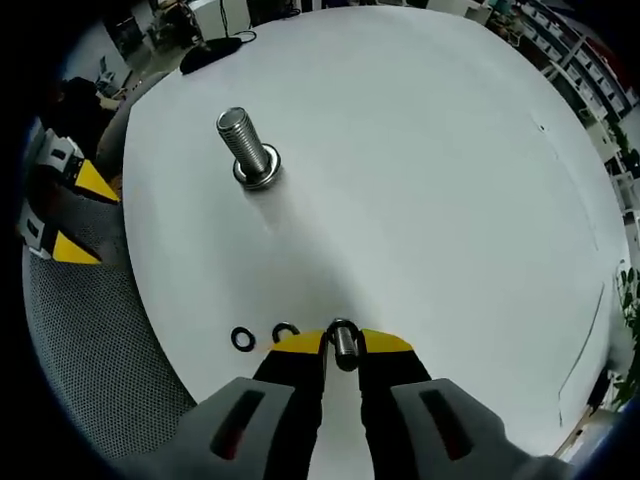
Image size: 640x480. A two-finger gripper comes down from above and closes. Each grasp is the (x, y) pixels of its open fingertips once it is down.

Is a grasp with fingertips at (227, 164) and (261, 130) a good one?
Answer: Yes

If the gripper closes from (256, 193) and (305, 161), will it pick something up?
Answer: No

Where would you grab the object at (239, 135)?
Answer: [[220, 168], [275, 132]]

